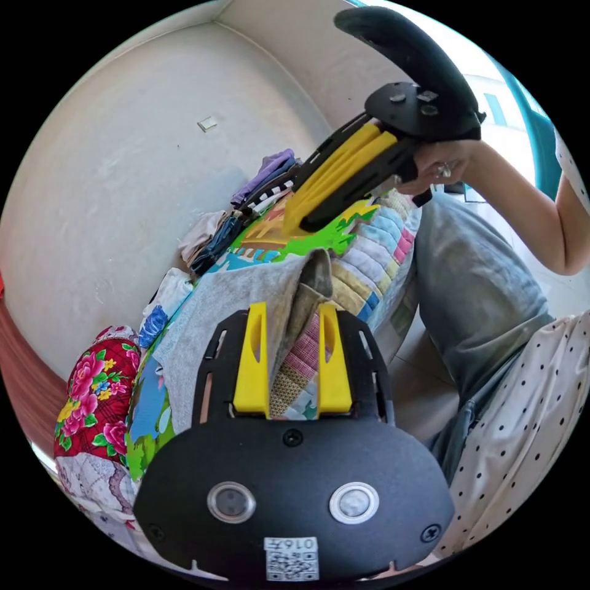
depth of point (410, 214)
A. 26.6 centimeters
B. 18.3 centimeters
A
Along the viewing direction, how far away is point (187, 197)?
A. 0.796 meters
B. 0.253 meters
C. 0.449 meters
A
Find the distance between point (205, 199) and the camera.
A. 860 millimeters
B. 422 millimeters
A
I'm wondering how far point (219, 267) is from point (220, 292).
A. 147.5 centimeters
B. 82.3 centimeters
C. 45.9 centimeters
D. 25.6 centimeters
D
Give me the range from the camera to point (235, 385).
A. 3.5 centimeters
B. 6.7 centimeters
B
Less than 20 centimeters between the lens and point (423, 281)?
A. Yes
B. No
B
